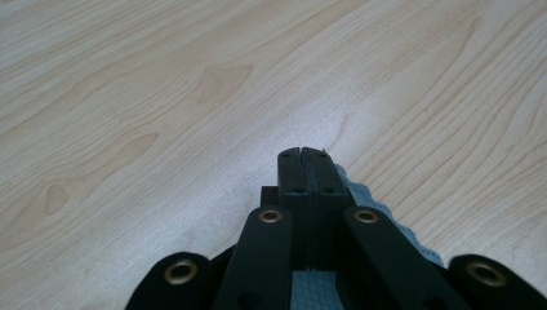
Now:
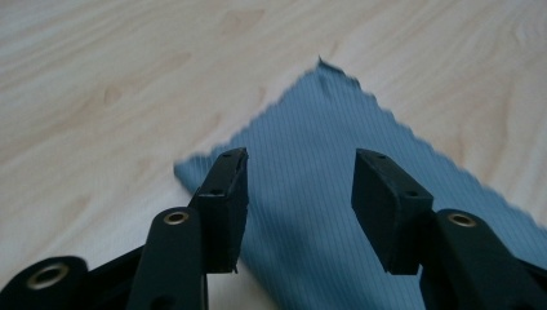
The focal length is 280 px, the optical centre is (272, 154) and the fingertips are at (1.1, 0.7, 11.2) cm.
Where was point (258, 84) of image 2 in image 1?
[244, 182]
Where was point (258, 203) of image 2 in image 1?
out of view
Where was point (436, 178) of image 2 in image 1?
out of view
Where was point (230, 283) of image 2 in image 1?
out of view
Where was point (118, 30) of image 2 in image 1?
[67, 96]
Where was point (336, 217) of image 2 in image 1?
out of view
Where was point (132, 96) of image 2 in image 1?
[81, 199]
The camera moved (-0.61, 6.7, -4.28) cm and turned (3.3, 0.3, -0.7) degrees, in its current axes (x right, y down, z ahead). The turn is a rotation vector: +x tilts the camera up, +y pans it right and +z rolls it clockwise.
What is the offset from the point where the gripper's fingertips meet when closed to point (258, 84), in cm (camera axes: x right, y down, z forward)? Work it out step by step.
In image 1: (244, 182)
Lens distortion: small
Without the rotation = (244, 182) rotated by (-3.3, -0.3, 0.7) degrees = (242, 198)
Shift in y = 198 - 84 = 114 px
Pixels from centre = 198 - 154 = 44 px
Depth = (focal length * move down - pixels from centre * move ahead) / shift = (280 * 6.7 - 44 * (-4.28)) / 114 = (1876 - (-188.32)) / 114 = 2064.32 / 114 = 18.1 cm
Right of the camera = (x - centre x) * depth / focal length = (258 - 272) * 18.1 / 280 = -0.9 cm
Down from the camera = (y - centre y) * depth / focal length = (84 - 154) * 18.1 / 280 = -4.5 cm
From the fingertips = (right, down, depth) - fingertips = (-0.9, -4.5, 18.1) - (1.1, 0.7, 11.2) = (-2.0, -5.2, 6.9) cm
Between the fingers? no
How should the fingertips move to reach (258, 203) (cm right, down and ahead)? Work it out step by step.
In image 1: out of view, so can't triangulate
Estimated depth ≈ 14.2 cm
Right of the camera = (x - centre x) * depth / focal length = (258 - 272) * 14.2 / 280 = -0.7 cm
Down from the camera = (y - centre y) * depth / focal length = (203 - 154) * 14.2 / 280 = 2.5 cm
From the fingertips = (right, down, depth) - fingertips = (-0.7, 2.5, 14.2) - (1.1, 0.7, 11.2) = (-1.8, 1.8, 3.0) cm
Between the fingers? no
